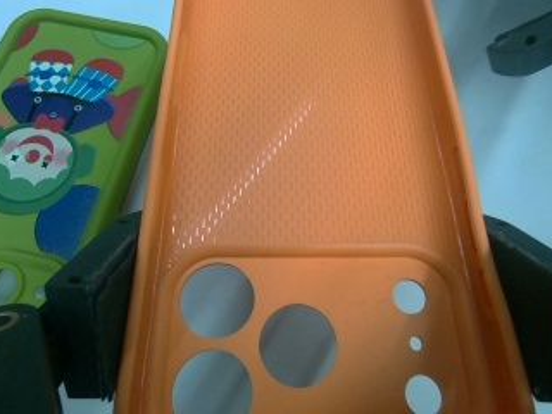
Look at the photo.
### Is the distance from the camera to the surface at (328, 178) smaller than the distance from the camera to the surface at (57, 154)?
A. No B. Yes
B

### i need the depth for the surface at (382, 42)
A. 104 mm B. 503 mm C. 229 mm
A

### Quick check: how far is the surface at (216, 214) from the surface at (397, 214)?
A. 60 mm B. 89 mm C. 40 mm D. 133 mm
C

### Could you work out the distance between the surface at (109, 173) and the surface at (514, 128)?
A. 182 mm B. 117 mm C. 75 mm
A

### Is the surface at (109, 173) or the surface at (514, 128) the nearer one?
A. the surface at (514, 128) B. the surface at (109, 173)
B

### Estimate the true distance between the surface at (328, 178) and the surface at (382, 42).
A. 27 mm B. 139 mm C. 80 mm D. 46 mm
D

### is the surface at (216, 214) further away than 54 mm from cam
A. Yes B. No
A

